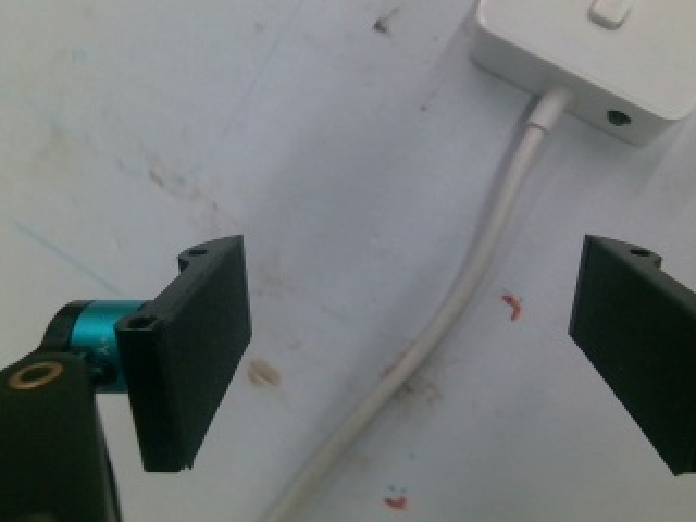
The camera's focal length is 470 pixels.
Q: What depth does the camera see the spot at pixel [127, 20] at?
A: roughly 0.238 m
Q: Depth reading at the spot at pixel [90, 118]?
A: roughly 0.239 m
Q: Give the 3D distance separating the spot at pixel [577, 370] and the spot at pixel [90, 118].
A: roughly 0.255 m
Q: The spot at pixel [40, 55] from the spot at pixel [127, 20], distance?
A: roughly 0.051 m
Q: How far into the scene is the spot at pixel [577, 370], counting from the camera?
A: roughly 0.188 m
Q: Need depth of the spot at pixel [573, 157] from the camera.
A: roughly 0.192 m
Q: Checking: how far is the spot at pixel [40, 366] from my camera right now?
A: roughly 0.069 m
